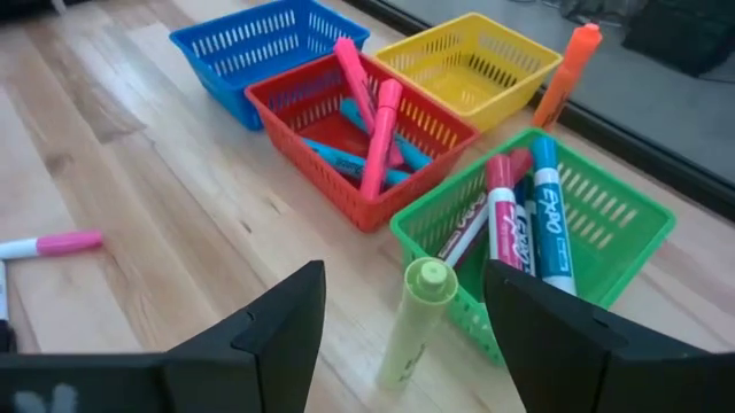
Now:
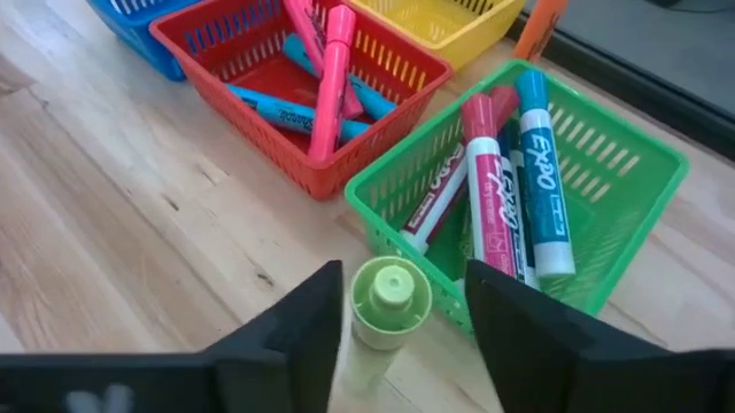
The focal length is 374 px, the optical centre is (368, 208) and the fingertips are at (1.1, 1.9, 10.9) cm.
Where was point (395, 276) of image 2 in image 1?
[434, 267]
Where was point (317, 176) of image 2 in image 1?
[367, 210]
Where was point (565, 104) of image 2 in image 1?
[573, 165]
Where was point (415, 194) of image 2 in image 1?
[444, 231]
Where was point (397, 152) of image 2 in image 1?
[433, 195]
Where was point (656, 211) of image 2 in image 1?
[644, 255]
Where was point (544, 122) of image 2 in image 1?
[554, 178]
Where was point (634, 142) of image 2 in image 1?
[631, 199]
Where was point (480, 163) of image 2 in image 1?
[498, 208]
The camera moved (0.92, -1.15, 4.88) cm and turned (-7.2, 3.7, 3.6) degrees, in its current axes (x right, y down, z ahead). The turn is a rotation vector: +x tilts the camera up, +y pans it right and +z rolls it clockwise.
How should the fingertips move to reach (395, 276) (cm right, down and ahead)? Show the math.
Same point in image 1: (434, 267)
Lens distortion: small
Without the rotation = (434, 267) rotated by (7.2, -3.7, -3.6) degrees = (411, 216)
Shift in y = 216 - 276 = -60 px
Pixels from centre = 216 - 208 = 8 px
Depth = (focal length * move down - pixels from centre * move ahead) / shift = (374 * (-1.15) - 8 * 4.88) / (-60) = (-430.1 - 39.04) / (-60) = -469.14 / (-60) = 7.8 cm
Right of the camera = (x - centre x) * depth / focal length = (395 - 368) * 7.8 / 374 = 0.6 cm
Down from the camera = (y - centre y) * depth / focal length = (276 - 208) * 7.8 / 374 = 1.4 cm
Offset = (right, down, depth) - fingertips = (0.6, 1.4, 7.8) - (1.1, 1.9, 10.9) = (-0.5, -0.5, -3.1) cm
If I closed now, would that point be between the fingertips? maybe
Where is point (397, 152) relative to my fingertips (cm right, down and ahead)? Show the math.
Same point in image 1: (433, 195)
Lens distortion: small, but the parallax is too slight for a reliable depth
Depth by eye: about 18.1 cm
Right of the camera = (x - centre x) * depth / focal length = (397 - 368) * 18.1 / 374 = 1.4 cm
Down from the camera = (y - centre y) * depth / focal length = (152 - 208) * 18.1 / 374 = -2.7 cm
Offset = (right, down, depth) - fingertips = (1.4, -2.7, 18.1) - (1.1, 1.9, 10.9) = (0.3, -4.6, 7.2) cm
If I closed now, would that point be between the fingertips? no
